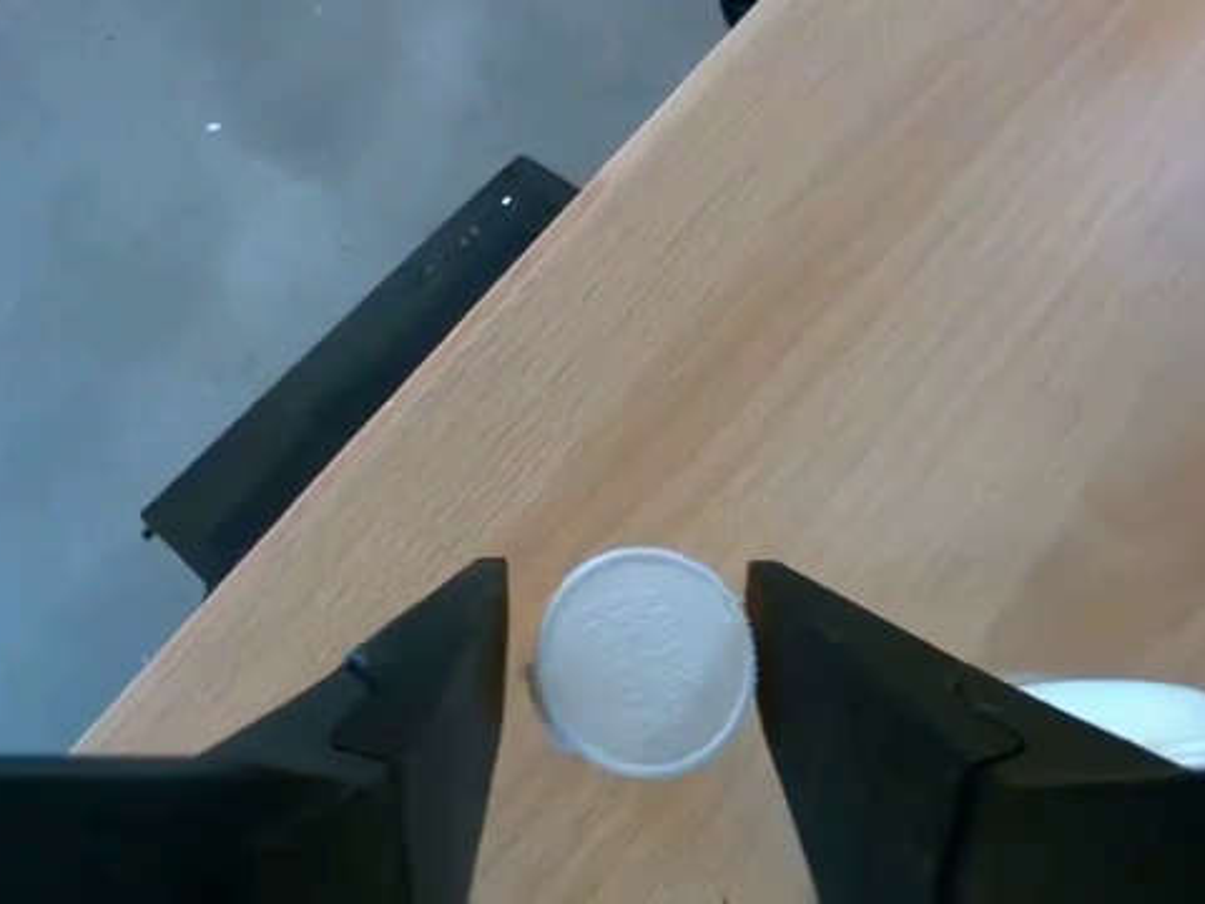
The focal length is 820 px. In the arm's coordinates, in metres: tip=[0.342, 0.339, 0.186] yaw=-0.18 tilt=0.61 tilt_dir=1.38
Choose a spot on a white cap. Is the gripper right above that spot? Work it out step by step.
White cap: at (643, 674)
Going straight down, the gripper lands at: (642, 600)
Error right in the image ≈ -0.001 m
Error up in the image ≈ -0.010 m
Image right, in the arm's axes = (cos(yaw), sin(yaw)) = (cos(-0.18), sin(-0.18)) = (0.984, -0.179)
Image up, in the arm's axes = (-sin(yaw), cos(yaw)) = (0.179, 0.984)
Move = error right · image right + error up · image up = -0.001 · (0.984, -0.179) + (-0.010) · (0.179, 0.984) = (-0.003, -0.010) m
New position = tip + move = (0.342, 0.339) + (-0.003, -0.010) = (0.339, 0.329) m
Distance to move = √((-0.003)² + (-0.010)²) = 0.010 m
Lined up (within 0.02 m)? 0.010 < 0.02, so yes
